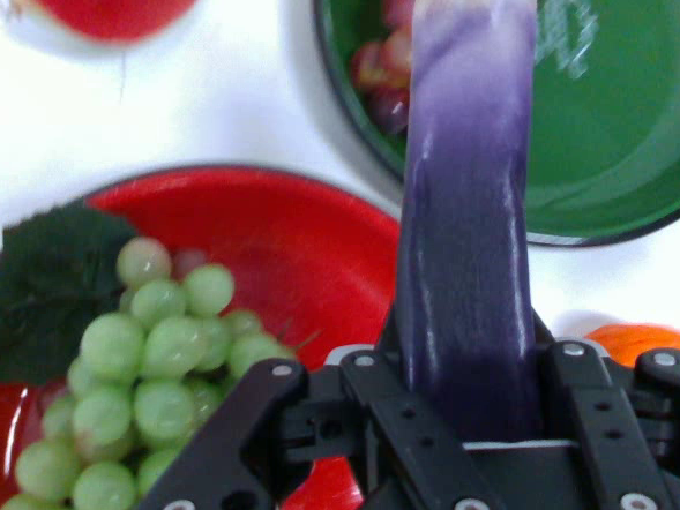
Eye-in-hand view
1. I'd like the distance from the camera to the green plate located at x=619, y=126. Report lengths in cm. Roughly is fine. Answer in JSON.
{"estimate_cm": 35}
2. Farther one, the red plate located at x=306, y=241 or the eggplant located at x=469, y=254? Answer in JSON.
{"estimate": "red plate"}
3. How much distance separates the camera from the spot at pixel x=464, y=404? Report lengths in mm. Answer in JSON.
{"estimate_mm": 149}
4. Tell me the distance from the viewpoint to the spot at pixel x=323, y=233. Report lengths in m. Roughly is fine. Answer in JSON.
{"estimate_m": 0.31}
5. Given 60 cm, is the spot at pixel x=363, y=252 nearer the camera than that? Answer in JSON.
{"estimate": true}
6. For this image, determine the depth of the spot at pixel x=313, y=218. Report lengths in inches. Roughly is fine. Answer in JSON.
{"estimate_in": 12}
